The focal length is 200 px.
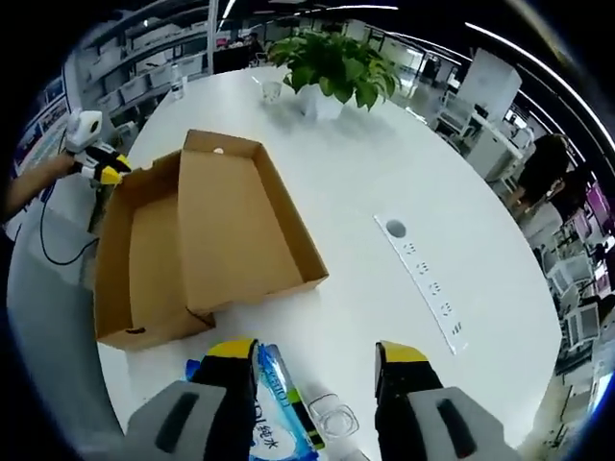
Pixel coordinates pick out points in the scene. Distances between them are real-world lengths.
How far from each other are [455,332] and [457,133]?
3055 millimetres

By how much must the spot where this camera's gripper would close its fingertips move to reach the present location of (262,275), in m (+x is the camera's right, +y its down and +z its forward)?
(-0.075, -0.022, 0.108)

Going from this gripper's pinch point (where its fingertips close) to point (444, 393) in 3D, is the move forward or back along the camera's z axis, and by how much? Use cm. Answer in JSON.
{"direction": "back", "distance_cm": 8.0}

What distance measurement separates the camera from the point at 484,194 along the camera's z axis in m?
0.512

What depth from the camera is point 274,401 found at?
0.167 metres

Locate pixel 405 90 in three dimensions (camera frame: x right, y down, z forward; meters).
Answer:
(2.118, -3.746, 3.438)

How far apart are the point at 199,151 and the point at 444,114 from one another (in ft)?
10.520

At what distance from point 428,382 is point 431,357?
25.2cm

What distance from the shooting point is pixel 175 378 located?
0.180 metres

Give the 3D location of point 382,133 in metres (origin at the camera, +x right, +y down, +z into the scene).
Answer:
(0.217, -0.374, 0.564)

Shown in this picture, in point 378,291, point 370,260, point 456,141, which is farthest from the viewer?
point 456,141

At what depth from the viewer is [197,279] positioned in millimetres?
177

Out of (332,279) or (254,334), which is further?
(332,279)

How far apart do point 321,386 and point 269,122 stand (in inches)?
24.82

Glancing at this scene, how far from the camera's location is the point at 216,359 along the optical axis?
7.6 cm

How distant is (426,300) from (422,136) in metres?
0.658

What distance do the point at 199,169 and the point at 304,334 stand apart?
0.294m

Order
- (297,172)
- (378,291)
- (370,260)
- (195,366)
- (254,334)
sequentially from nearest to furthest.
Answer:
1. (195,366)
2. (254,334)
3. (378,291)
4. (370,260)
5. (297,172)

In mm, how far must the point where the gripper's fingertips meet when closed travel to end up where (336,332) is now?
137

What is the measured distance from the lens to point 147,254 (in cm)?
25.8

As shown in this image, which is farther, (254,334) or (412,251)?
(412,251)

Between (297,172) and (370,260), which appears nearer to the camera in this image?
(370,260)

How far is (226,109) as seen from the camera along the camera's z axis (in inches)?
21.64

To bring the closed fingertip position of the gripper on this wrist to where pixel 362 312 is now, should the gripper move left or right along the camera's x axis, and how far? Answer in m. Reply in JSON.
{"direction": "right", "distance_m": 0.054}

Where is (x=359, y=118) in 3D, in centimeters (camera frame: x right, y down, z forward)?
(15.3, -45.3, 60.0)

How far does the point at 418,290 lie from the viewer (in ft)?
0.977

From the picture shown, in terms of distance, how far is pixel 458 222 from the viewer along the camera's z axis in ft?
1.319
